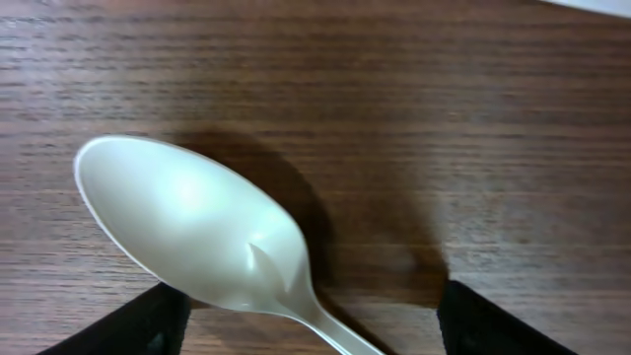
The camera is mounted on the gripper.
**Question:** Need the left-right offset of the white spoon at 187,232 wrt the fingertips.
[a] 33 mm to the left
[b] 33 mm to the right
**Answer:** a

